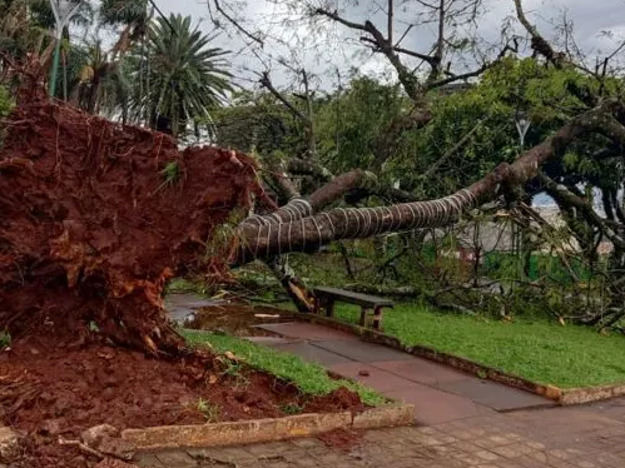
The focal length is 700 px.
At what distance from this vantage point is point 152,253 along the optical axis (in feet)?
18.3

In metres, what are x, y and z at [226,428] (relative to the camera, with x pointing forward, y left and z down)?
(4.84, 0.58, 1.31)

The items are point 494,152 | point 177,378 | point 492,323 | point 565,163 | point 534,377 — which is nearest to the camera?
point 177,378

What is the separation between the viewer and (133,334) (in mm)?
5724

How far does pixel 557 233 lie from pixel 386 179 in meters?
3.01

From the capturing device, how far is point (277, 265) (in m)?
11.5

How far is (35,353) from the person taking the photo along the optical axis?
17.9 feet

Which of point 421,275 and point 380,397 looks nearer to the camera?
point 380,397

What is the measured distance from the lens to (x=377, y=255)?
543 inches

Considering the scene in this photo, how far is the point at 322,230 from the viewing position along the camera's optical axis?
7263 mm

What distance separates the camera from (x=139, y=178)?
5.61 metres

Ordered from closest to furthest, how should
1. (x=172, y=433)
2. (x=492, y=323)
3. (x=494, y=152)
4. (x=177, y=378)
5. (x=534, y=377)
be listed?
1. (x=172, y=433)
2. (x=177, y=378)
3. (x=534, y=377)
4. (x=492, y=323)
5. (x=494, y=152)

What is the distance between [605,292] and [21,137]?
10316 mm

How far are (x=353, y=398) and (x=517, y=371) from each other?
3035 millimetres

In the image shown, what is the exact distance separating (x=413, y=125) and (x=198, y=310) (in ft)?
15.0

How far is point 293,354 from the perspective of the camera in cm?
815

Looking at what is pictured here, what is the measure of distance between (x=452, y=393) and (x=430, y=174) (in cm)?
635

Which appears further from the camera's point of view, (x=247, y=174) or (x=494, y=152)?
(x=494, y=152)

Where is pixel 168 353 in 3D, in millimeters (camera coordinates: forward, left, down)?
(5915, 1181, 981)

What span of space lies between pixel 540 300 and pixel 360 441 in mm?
8857

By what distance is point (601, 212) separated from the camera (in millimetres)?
19352

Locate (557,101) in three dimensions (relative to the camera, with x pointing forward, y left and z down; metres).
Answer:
(11.78, -4.20, -2.26)

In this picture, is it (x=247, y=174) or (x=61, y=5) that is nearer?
(x=247, y=174)
